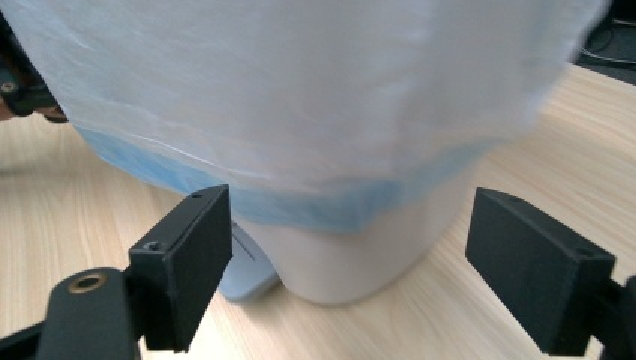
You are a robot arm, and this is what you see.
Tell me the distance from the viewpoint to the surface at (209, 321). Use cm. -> It's roughly 21.3 cm from the lens.
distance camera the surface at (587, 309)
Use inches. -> Roughly 2.6 in.
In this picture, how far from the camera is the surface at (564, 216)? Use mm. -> Estimated at 239 mm.
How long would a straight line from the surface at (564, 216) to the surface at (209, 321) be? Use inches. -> Roughly 10.4 in in a straight line.
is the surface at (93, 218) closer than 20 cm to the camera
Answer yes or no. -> no
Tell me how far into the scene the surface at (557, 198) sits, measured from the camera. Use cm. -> About 25.0 cm.
